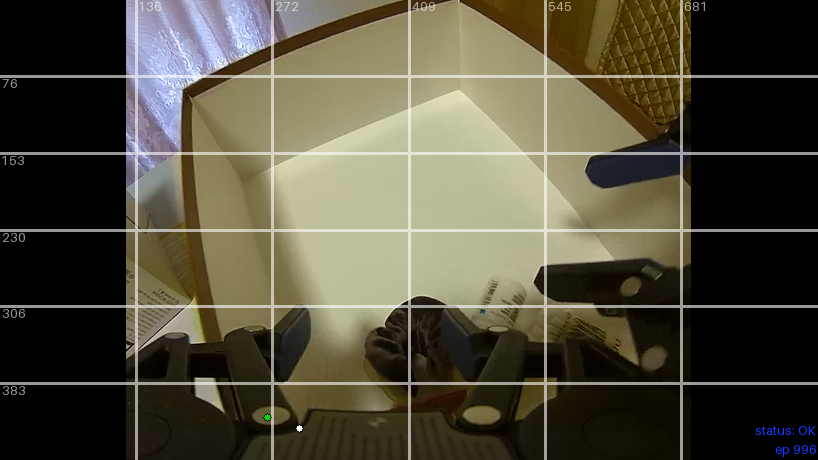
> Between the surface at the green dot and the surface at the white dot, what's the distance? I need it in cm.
0.7 centimeters
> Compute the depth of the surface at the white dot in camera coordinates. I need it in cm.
5.5 centimeters
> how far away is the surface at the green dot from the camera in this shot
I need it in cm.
5.7 centimeters
